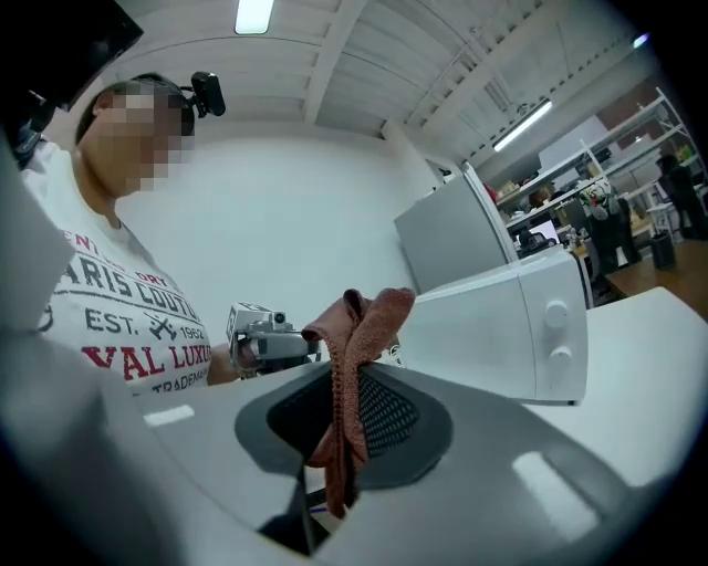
**Question:** Give the 3D distance separating pixel (280, 150) and pixel (345, 164).
**Answer:** about 53.7 centimetres

**Question:** If I'm looking through this camera, how far away is pixel (475, 153)?
**Answer:** about 225.9 centimetres

**Question:** What's the camera's distance to pixel (362, 279)?
**Answer:** about 98.7 centimetres

**Question:** Measure pixel (362, 279) to pixel (229, 227), straight line.
**Answer:** about 80.5 centimetres

**Question:** distance from camera to pixel (288, 284)?
**Answer:** about 81.4 centimetres

**Question:** I'm checking: pixel (268, 339) further than 10 centimetres from the camera? True or false?
**Answer:** true

**Question:** how far is it pixel (268, 339) to pixel (475, 153)
**Answer:** about 399.0 centimetres

**Question:** i need the depth for pixel (345, 164)
**Answer:** about 124.8 centimetres

